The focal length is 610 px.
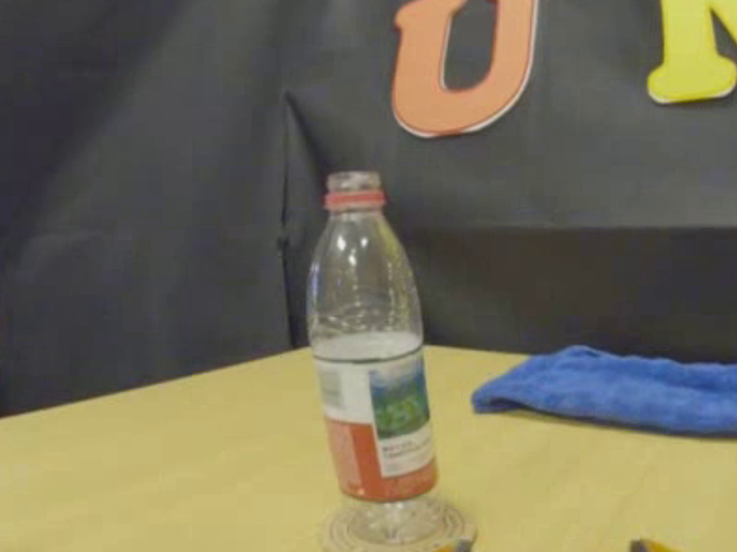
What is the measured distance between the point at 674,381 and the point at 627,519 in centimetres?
25.0

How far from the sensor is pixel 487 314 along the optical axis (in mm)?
833

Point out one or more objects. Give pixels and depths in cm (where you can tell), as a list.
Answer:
- water bottle [370, 364]
- blue cloth [672, 394]: 46.9 cm

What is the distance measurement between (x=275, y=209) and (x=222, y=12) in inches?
20.28

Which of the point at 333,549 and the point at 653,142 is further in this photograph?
the point at 653,142

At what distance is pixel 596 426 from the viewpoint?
0.472 m

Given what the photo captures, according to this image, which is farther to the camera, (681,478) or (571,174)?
(571,174)

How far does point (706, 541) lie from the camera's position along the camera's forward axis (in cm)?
25.5

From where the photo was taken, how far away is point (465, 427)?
51.3 centimetres

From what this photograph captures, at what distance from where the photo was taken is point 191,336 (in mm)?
1136

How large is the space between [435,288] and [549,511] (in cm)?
59.6

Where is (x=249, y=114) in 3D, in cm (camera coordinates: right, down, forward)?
(-26.7, -37.3, 119.8)

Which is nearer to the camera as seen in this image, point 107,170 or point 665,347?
point 665,347

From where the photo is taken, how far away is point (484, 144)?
0.842 metres

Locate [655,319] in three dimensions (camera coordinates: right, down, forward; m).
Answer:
(0.337, 0.060, 0.642)

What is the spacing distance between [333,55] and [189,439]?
90.0cm

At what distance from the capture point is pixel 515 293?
79.4cm

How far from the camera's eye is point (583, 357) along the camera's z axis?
1.942 feet
